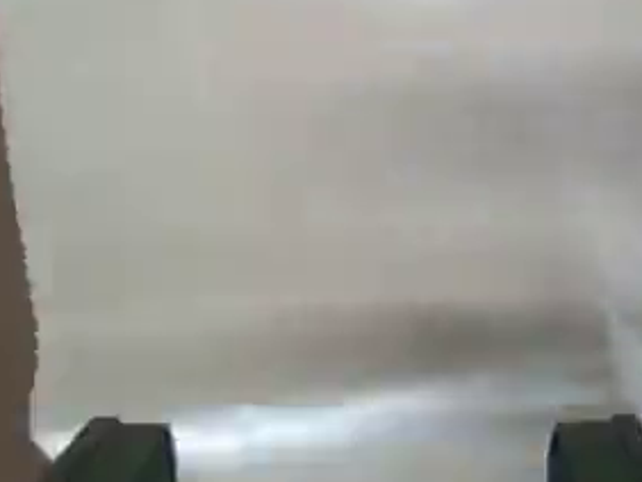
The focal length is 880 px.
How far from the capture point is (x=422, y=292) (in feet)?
0.846

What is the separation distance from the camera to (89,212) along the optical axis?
0.301 m

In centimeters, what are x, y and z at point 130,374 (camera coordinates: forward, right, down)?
(30.8, -6.2, 4.4)

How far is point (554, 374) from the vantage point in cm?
24.7

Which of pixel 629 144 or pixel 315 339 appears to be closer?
pixel 629 144

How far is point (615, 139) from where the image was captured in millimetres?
225

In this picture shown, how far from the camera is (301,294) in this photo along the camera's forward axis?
0.901 ft

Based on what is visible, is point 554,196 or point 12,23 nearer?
point 554,196

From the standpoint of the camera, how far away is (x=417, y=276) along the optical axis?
0.257 metres

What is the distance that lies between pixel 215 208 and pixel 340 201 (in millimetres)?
43

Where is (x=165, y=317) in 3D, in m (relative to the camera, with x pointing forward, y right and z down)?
(0.297, -0.050, 0.024)

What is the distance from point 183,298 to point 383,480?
85 mm

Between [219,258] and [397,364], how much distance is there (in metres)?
0.065

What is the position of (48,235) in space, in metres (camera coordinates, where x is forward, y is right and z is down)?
(0.310, -0.091, -0.003)

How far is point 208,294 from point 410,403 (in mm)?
73

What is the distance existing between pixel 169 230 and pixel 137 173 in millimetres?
21

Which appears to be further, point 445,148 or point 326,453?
point 326,453

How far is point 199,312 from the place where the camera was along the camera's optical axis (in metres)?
0.291

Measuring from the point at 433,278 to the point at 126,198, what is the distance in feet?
0.346

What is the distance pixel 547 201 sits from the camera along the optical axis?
237mm

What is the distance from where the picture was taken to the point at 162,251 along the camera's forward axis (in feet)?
0.958
